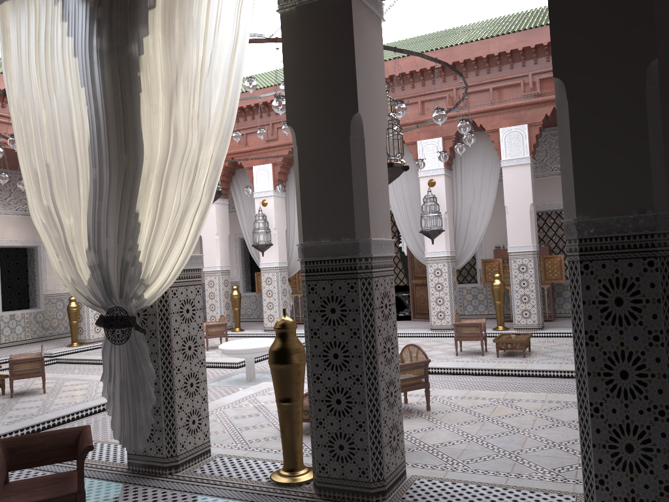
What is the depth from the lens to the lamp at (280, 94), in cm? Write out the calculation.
Opposite edges: (277, 65), (277, 114)
Real size across the line of sight ~ 22.7 cm
Size in the image = 114 - 65 = 49 px
Focal length ~ 580 px
Distance from the camera = focal length * real size / size in the image = 580 * 22.7 / 49 = 268.7 cm
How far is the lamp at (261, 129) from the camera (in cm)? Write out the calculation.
Opposite edges: (260, 97), (257, 136)
Real size across the line of sight ~ 33.0 cm
Size in the image = sqrt((260 - 257)**2 + (136 - 97)**2) = 39 px
Distance from the camera = focal length * real size / size in the image = 580 * 33.0 / 39 = 490.8 cm
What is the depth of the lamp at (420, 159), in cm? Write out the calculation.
Opposite edges: (416, 125), (424, 167)
Real size across the line of sight ~ 34.5 cm
Size in the image = sqrt((424 - 416)**2 + (167 - 125)**2) = 43 px
Distance from the camera = focal length * real size / size in the image = 580 * 34.5 / 43 = 465.3 cm
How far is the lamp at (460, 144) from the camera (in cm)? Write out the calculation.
Opposite edges: (458, 107), (460, 155)
Real size across the line of sight ~ 33.6 cm
Size in the image = sqrt((460 - 458)**2 + (155 - 107)**2) = 48 px
Distance from the camera = focal length * real size / size in the image = 580 * 33.6 / 48 = 406.0 cm
